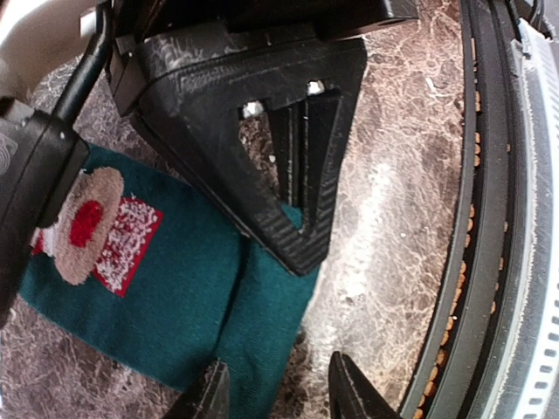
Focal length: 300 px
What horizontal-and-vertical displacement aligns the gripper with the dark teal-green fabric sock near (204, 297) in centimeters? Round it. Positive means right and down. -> -3, -1
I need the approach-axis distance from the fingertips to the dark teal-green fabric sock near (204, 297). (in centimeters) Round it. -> 3
